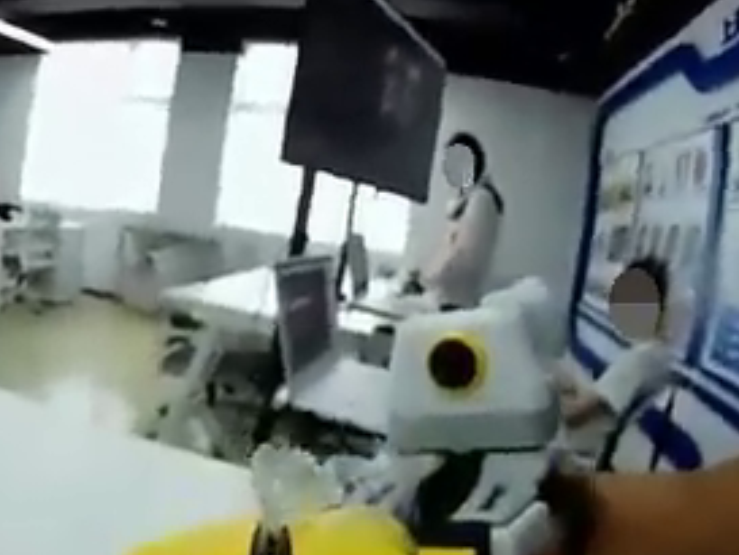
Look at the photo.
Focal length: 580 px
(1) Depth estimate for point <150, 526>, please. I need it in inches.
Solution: The camera is separated from point <150, 526> by 26.8 in.
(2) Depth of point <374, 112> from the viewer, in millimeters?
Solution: The estimated depth of point <374, 112> from the camera is 1029 mm.
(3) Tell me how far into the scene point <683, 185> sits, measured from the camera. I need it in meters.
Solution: Relative to the camera, point <683, 185> sits at a depth of 2.546 m.
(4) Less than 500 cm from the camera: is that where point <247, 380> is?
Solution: Yep
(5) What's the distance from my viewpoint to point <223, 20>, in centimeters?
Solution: From where the picture was taken, point <223, 20> is about 447.7 cm away.
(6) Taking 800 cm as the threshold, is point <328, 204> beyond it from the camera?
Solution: Nope
